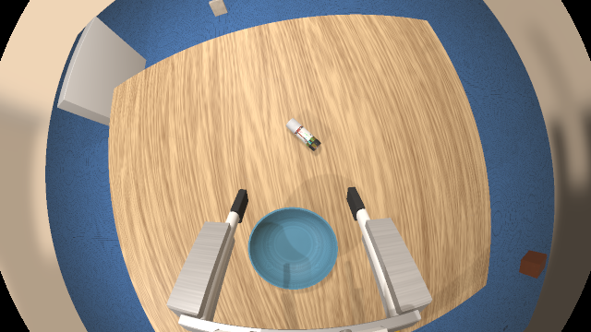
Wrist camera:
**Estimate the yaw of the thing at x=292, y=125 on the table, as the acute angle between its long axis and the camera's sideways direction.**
43°

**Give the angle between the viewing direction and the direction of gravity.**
6°

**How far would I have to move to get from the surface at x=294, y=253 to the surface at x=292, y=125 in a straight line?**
23.6 cm

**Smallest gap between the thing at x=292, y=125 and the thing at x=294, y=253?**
10.5 cm

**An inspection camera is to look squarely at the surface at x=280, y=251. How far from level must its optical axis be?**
88°

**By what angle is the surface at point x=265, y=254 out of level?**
43°

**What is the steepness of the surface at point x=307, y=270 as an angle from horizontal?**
45°

